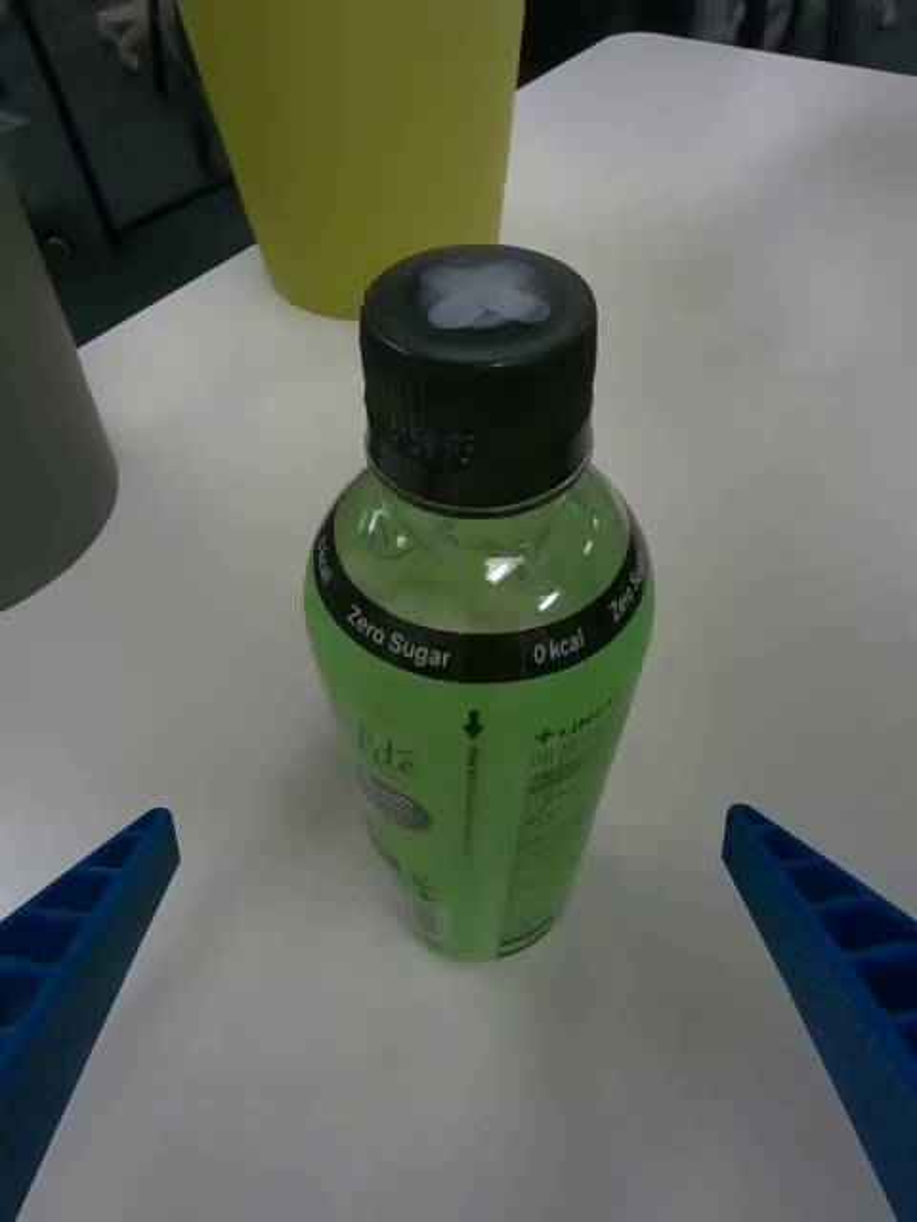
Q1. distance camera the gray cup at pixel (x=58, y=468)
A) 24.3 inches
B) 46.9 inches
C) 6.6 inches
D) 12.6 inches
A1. D

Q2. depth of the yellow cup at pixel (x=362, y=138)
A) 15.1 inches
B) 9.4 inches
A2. A

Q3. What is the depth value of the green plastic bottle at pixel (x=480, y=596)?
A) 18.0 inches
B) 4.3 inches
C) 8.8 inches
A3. B

